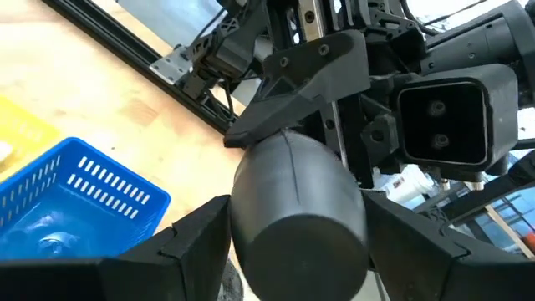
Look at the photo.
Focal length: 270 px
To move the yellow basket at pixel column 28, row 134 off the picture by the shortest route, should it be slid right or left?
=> left
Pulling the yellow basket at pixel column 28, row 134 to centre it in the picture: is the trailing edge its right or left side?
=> left
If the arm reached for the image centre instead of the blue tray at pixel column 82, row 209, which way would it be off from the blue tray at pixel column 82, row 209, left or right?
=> right
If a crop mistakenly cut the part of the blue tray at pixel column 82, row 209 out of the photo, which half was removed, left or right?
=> left
